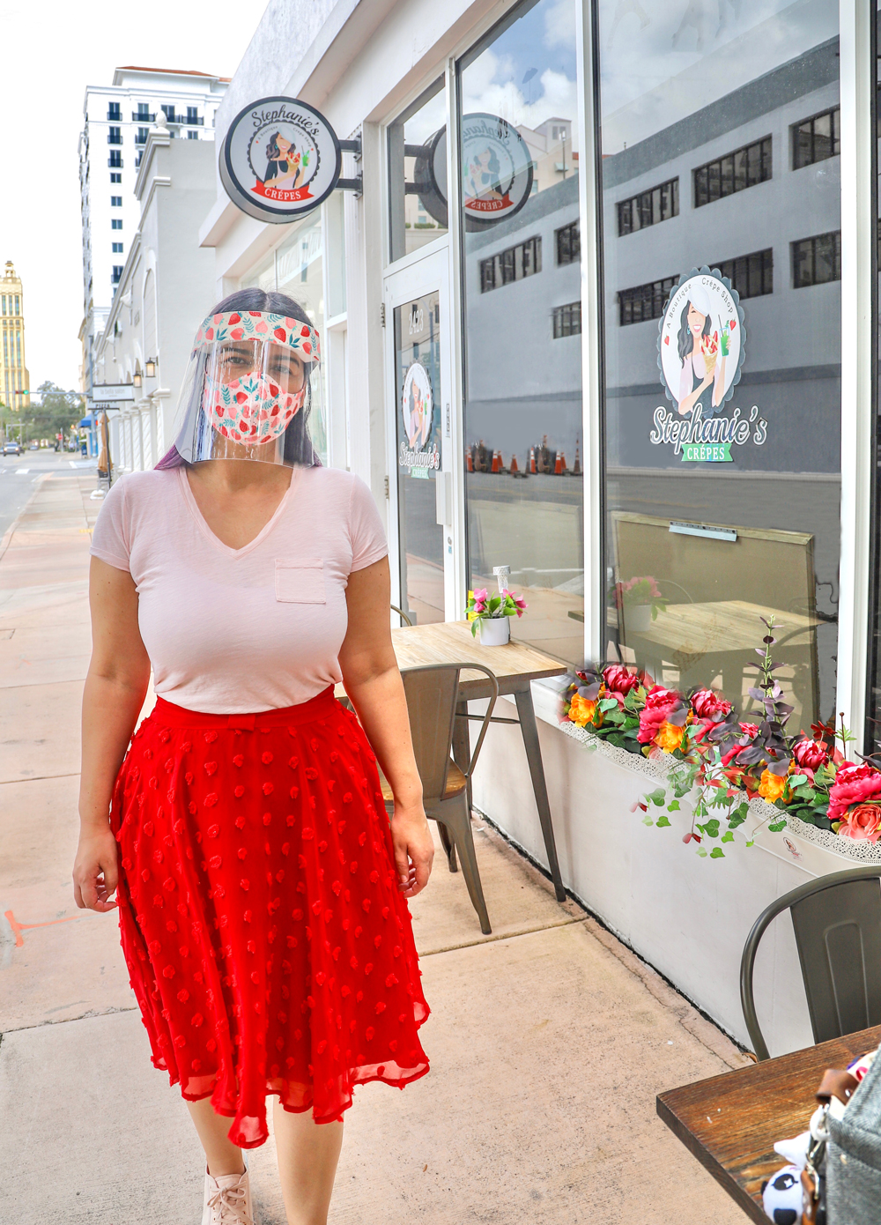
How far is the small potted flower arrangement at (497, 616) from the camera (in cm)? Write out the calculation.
Endpoints: (464, 609), (524, 609)
Real size: about 24.8 cm
Size in pixels = 524 - 464 = 60 px
Focal length: about 970 px
Depth = focal length * real size / size in pixels = 970 * 24.8 / 60 = 400.9 cm
